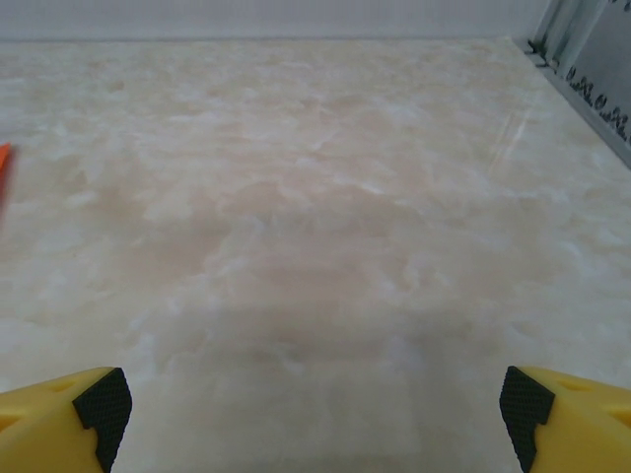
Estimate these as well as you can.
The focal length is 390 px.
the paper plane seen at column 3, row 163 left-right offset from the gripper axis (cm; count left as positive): +20.0
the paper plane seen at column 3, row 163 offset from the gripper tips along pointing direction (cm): 17.5
